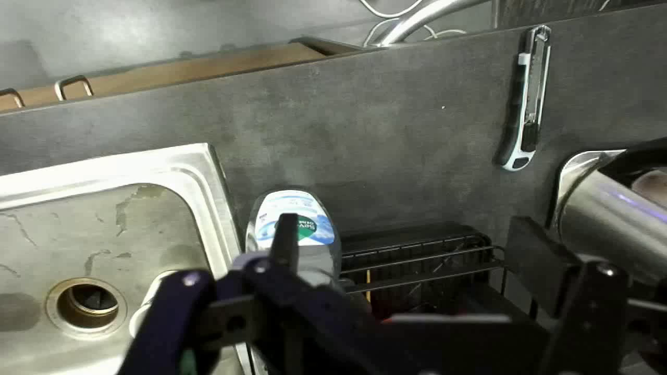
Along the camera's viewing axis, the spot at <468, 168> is 46.9 centimeters out.
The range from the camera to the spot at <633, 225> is 41.2 centimeters.
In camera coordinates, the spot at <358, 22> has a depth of 117.1 centimeters.
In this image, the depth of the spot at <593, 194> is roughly 46.1 centimeters.
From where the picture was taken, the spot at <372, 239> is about 48.3 centimeters away.
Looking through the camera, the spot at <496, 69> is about 42.6 centimeters away.
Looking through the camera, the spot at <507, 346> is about 8.6 centimeters away.
